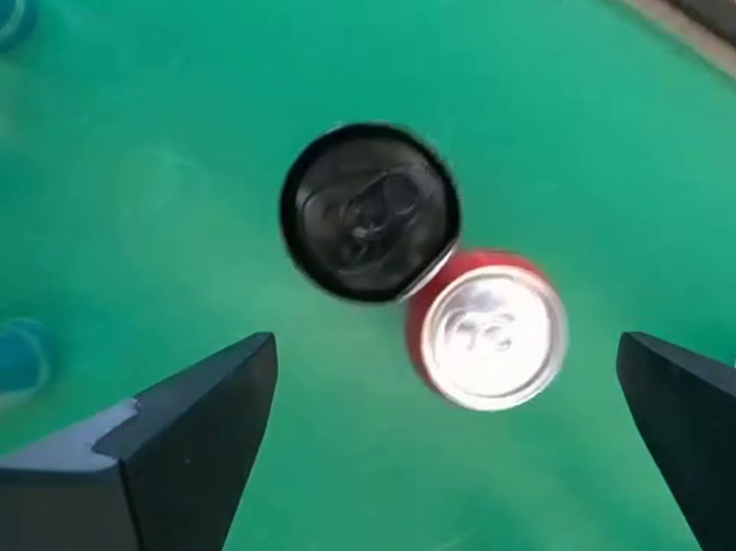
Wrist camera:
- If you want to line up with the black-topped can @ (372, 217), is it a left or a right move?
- Left.
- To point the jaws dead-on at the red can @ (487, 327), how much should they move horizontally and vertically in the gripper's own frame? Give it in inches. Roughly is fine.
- 1 in right, then 1 in down.
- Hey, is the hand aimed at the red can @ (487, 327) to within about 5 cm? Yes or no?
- Yes.
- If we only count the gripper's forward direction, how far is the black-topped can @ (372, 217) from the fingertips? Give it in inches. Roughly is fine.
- Roughly 2 in.
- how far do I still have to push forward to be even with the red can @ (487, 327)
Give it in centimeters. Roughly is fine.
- Roughly 8 cm.
